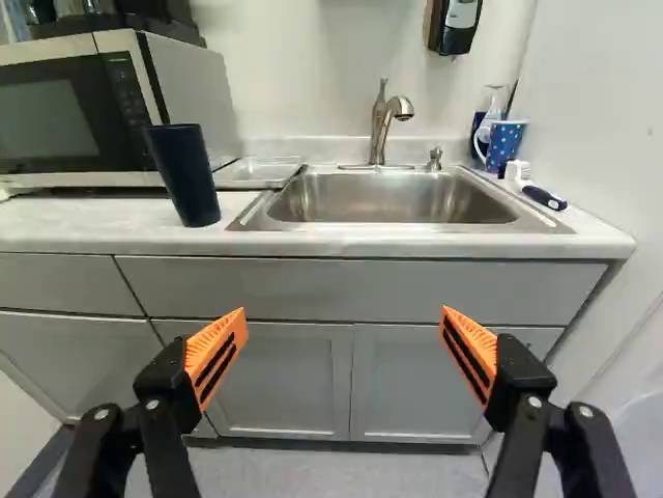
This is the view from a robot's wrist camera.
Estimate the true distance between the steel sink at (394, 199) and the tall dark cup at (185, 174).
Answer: 612 millimetres.
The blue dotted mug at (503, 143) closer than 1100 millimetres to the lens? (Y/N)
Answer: Y.
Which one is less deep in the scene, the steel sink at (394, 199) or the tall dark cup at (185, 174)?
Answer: The tall dark cup.
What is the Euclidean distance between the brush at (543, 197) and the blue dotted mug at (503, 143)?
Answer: 270 millimetres.
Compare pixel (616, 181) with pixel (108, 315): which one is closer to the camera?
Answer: Pixel (616, 181).
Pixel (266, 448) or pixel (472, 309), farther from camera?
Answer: Pixel (266, 448).
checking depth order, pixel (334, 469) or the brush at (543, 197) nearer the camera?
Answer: The brush at (543, 197).
